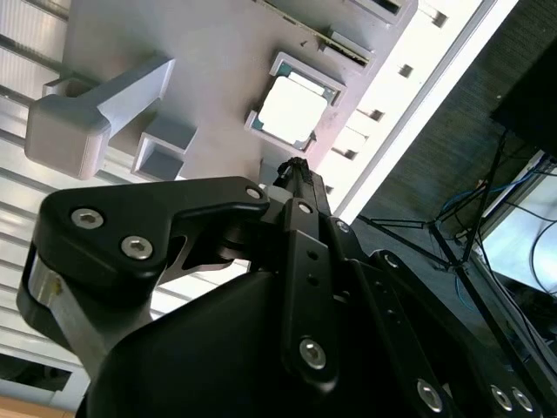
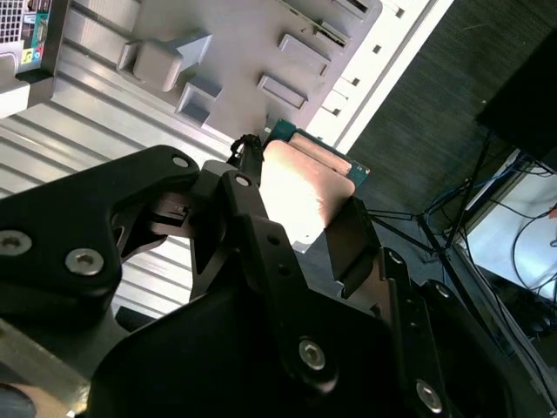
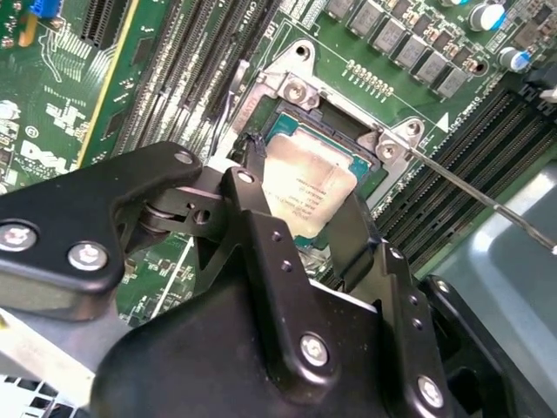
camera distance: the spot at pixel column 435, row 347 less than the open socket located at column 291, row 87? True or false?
true

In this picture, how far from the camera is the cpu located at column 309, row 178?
approximately 14.9 centimetres

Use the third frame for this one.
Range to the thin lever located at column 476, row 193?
approximately 10.6 centimetres

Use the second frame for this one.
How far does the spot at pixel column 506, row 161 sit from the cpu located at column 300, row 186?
approximately 115.3 centimetres

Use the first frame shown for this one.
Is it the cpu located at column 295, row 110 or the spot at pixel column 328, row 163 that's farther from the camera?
the spot at pixel column 328, row 163

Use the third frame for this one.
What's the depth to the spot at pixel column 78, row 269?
approximately 6.1 centimetres

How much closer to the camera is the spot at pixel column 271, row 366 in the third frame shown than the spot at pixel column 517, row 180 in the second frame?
114.7 centimetres

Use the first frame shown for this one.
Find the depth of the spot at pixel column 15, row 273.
approximately 38.1 centimetres

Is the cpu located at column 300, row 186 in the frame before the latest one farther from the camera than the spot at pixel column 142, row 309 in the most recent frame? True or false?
false

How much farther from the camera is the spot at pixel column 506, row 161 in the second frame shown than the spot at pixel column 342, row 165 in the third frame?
91.0 centimetres

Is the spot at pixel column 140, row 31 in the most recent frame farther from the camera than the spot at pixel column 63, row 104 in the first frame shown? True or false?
false

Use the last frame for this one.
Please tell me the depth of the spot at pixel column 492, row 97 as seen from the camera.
approximately 13.9 centimetres

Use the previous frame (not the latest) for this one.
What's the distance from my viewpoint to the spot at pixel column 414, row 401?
approximately 6.6 centimetres

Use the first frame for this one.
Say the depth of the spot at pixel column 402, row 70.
approximately 26.9 centimetres

